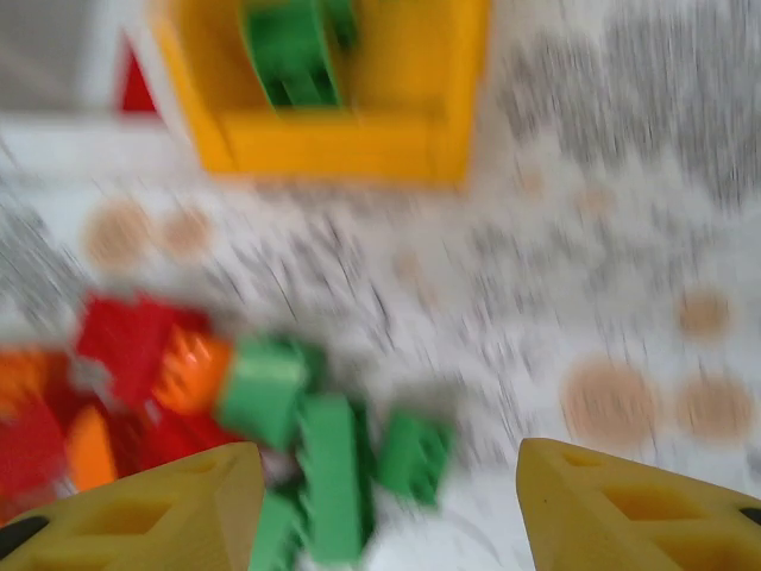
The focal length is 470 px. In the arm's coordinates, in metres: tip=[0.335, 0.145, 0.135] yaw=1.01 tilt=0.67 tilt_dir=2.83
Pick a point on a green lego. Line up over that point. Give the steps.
Green lego: at (413, 457)
Going straight down, the gripper lands at: (431, 423)
Offset right in the image ≈ -0.007 m
Offset up in the image ≈ -0.013 m
Image right, in the arm's axes = (cos(yaw), sin(yaw)) = (cos(1.01), sin(1.01)) = (0.532, 0.847)
Image up, in the arm's axes = (-sin(yaw), cos(yaw)) = (-0.847, 0.532)
Move = offset right × image right + offset up × image up = -0.007 × (0.532, 0.847) + (-0.013) × (-0.847, 0.532) = (0.007, -0.013) m
Goal = tip + move = (0.335, 0.145) + (0.007, -0.013) = (0.342, 0.132) m
Length of the move = √(0.007² + (-0.013)²) = 0.015 m
Lined up to begin with (within 0.02 m)? 0.015 < 0.02, so yes
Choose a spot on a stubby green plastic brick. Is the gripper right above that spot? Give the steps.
Stubby green plastic brick: at (337, 455)
Going straight down, the gripper lands at: (431, 423)
Offset right in the image ≈ -0.037 m
Offset up in the image ≈ -0.012 m
Image right, in the arm's axes = (cos(yaw), sin(yaw)) = (cos(1.01), sin(1.01)) = (0.532, 0.847)
Image up, in the arm's axes = (-sin(yaw), cos(yaw)) = (-0.847, 0.532)
Move = offset right × image right + offset up × image up = -0.037 × (0.532, 0.847) + (-0.012) × (-0.847, 0.532) = (-0.010, -0.038) m
Goal = tip + move = (0.335, 0.145) + (-0.010, -0.038) = (0.325, 0.107) m
Length of the move = √((-0.010)² + (-0.038)²) = 0.039 m
Lined up (within 0.02 m)? 0.039 ≥ 0.02, so no
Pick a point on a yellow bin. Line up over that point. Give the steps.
Yellow bin: at (416, 66)
Going straight down, the gripper lands at: (431, 423)
Offset right in the image ≈ -0.002 m
Offset up in the image ≈ 0.172 m
Image right, in the arm's axes = (cos(yaw), sin(yaw)) = (cos(1.01), sin(1.01)) = (0.532, 0.847)
Image up, in the arm's axes = (-sin(yaw), cos(yaw)) = (-0.847, 0.532)
Move = offset right × image right + offset up × image up = -0.002 × (0.532, 0.847) + 0.172 × (-0.847, 0.532) = (-0.147, 0.090) m
Goal = tip + move = (0.335, 0.145) + (-0.147, 0.090) = (0.188, 0.235) m
Length of the move = √((-0.147)² + 0.090²) = 0.172 m
Lined up to begin with (within 0.02 m)? 0.172 ≥ 0.02, so no
